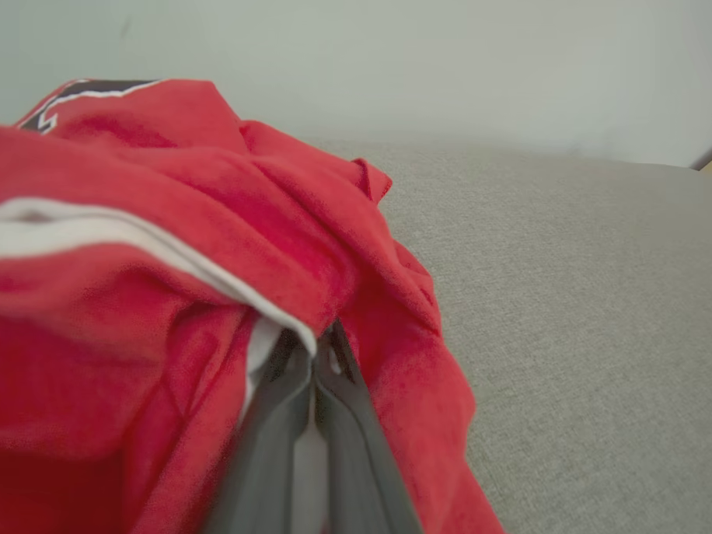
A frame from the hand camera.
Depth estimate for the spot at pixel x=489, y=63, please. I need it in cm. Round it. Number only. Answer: 45
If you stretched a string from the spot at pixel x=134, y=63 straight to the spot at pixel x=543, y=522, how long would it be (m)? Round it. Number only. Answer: 0.41
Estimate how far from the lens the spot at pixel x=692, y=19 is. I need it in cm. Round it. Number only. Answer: 50
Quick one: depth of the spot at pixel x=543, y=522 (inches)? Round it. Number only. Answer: 6
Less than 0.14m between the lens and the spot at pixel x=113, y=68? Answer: No.
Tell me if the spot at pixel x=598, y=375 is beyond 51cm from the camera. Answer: No.
